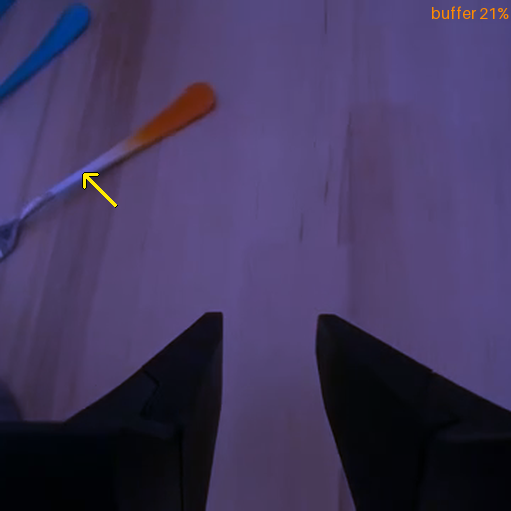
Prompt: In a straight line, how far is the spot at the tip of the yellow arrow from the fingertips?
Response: About 15.9 cm

